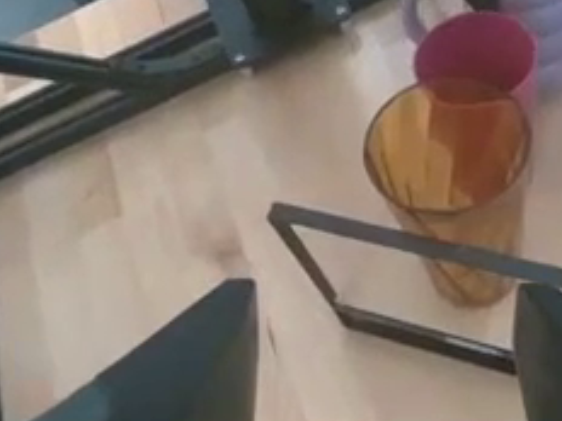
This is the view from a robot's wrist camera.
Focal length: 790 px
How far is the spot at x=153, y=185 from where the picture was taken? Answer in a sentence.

In this image, the depth of the spot at x=153, y=185 is roughly 74.3 cm.

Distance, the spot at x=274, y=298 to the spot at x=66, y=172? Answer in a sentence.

A string stretched from the spot at x=274, y=298 to the spot at x=66, y=172 would measure 27.3 cm.

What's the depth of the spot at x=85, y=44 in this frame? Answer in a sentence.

From where the picture was taken, the spot at x=85, y=44 is about 87.4 cm away.

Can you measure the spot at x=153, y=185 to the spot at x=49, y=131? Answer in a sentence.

A string stretched from the spot at x=153, y=185 to the spot at x=49, y=131 would measure 14.0 cm.

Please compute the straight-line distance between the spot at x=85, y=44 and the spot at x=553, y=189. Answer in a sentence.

The direct distance between the spot at x=85, y=44 and the spot at x=553, y=189 works out to 54.1 cm.

